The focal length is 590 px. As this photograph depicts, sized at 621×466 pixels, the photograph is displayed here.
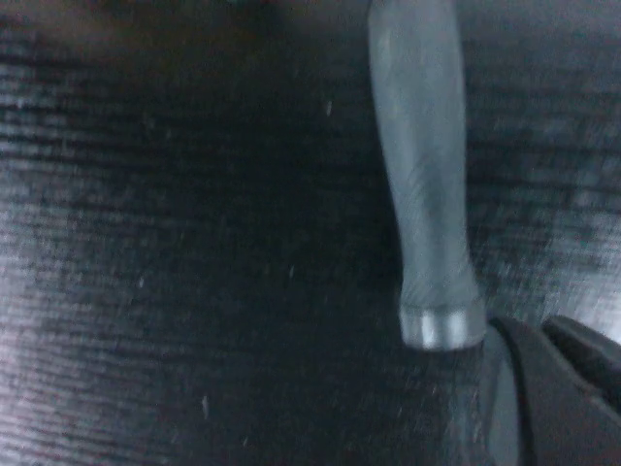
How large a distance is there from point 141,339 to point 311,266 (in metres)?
0.055

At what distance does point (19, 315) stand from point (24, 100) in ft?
0.203

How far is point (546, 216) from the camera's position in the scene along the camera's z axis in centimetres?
15.6

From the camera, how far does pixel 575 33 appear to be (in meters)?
0.149

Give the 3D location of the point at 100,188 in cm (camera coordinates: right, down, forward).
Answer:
(-5.8, -1.6, 16.7)

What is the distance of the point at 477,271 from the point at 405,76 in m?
0.056

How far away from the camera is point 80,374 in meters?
0.176

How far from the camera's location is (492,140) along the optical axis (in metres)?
0.155

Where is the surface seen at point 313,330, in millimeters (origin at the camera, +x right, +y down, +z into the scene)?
(2, 24, 166)

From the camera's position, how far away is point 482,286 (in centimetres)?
16.0

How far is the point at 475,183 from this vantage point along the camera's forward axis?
0.156m

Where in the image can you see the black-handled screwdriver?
(422,165)

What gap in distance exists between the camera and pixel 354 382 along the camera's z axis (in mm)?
167

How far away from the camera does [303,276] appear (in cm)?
16.5

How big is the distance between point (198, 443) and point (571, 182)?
12.7 centimetres
